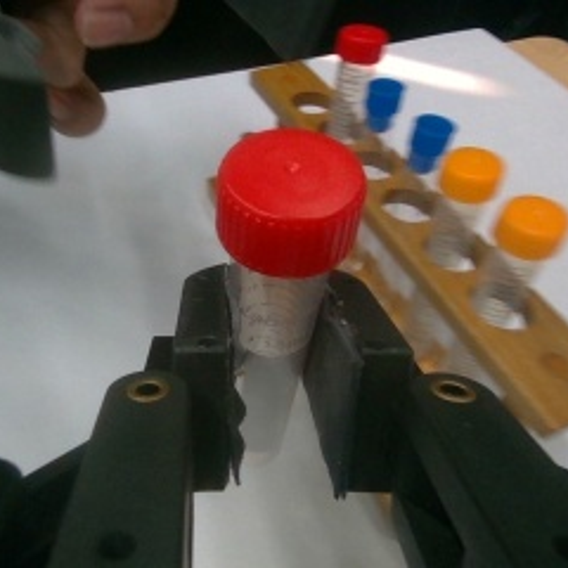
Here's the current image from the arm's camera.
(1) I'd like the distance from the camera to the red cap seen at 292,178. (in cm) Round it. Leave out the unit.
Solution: 6
